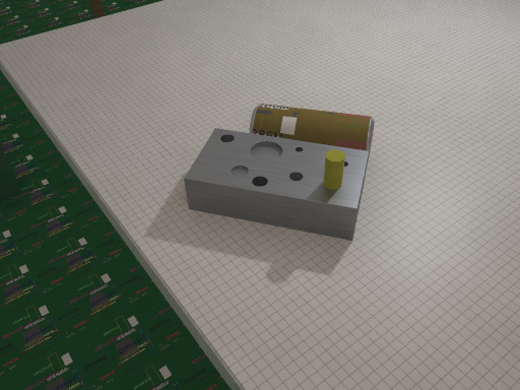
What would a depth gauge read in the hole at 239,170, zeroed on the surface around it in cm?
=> 0.3 centimeters
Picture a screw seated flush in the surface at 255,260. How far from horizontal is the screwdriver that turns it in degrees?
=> 90°
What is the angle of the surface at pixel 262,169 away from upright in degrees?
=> 90°
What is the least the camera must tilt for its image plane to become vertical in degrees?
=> 42°
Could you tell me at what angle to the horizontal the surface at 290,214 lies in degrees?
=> 90°
